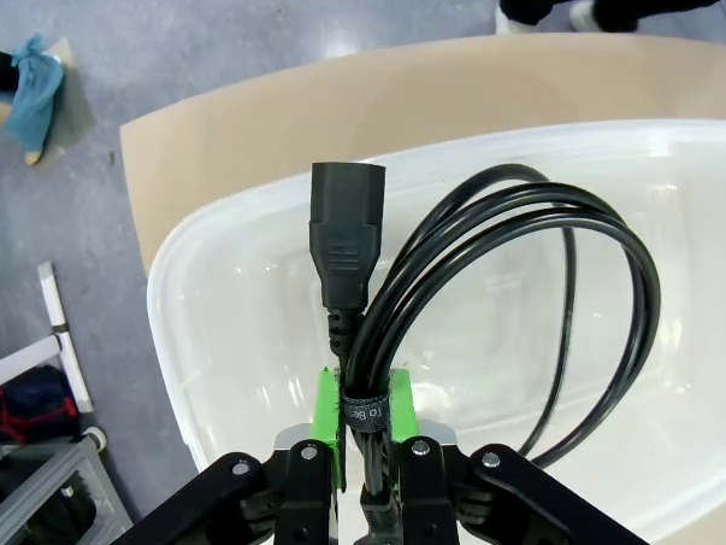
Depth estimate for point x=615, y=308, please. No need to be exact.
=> About 27 cm.
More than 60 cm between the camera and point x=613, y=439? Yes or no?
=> No.
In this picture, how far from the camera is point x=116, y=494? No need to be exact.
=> About 116 cm.
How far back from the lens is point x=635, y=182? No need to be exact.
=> About 24 cm.
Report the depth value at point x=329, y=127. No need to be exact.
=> About 26 cm.
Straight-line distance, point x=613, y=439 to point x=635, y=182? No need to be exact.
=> About 19 cm.
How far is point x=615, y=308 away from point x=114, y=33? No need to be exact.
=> About 147 cm.
